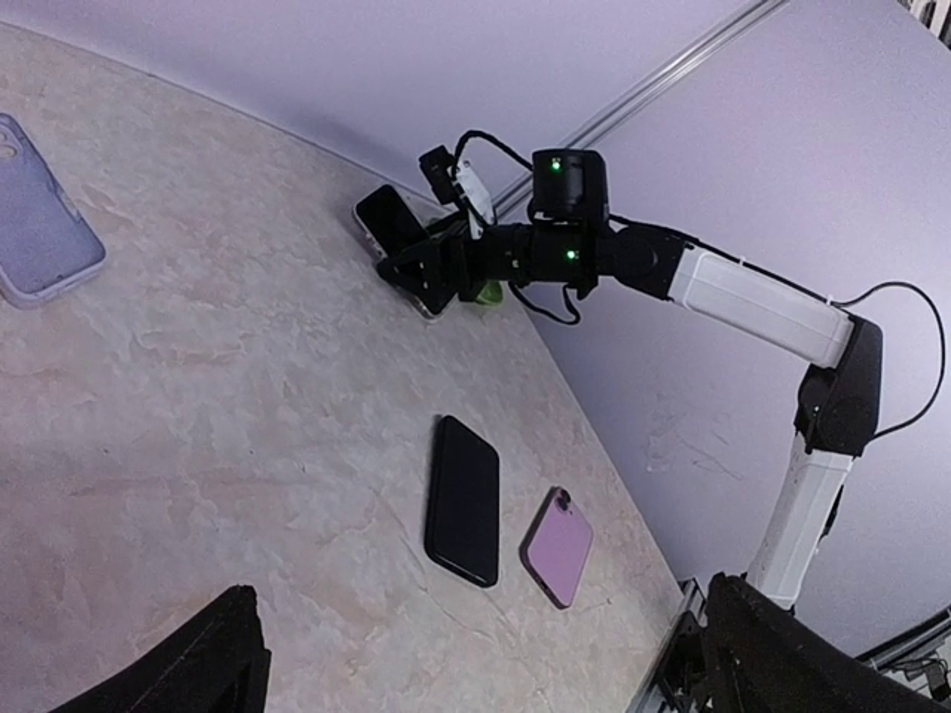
Seen from the wrist camera, the lavender case at <51, 251> sits off the gripper axis vertically, at 1.6 inches up.
The forward distance from the fingertips along the gripper's pointing direction to the phone at <461, 538> is 8.5 inches.
With respect to the fingers, the lavender case at <51, 251> is located on the left.
